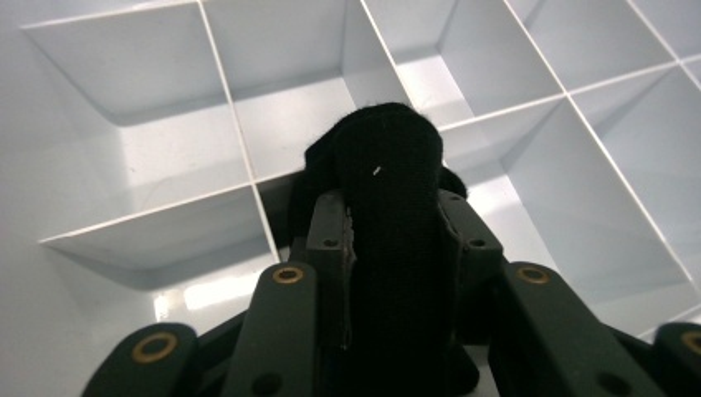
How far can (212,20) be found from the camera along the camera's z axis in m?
0.142

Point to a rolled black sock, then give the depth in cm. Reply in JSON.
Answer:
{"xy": [394, 205], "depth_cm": 8.4}

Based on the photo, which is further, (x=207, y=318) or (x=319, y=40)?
(x=319, y=40)

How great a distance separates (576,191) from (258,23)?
0.150m

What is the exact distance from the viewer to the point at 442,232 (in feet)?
0.271

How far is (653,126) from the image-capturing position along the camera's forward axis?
16.8cm

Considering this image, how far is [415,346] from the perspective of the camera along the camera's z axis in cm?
7.6

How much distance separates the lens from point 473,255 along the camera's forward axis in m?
0.071

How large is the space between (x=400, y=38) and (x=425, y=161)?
12.9 centimetres

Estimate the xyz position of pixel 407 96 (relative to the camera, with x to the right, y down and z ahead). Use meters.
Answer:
(0.020, -0.037, 0.130)

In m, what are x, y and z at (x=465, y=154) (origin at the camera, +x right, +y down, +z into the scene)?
(0.050, -0.019, 0.158)

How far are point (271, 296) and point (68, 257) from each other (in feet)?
0.277

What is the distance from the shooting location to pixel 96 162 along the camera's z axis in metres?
0.144

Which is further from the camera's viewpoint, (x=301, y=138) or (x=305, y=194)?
(x=301, y=138)

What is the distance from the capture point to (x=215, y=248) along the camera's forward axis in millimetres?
149

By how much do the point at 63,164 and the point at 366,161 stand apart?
10.6 centimetres

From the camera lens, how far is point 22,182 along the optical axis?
0.322 ft
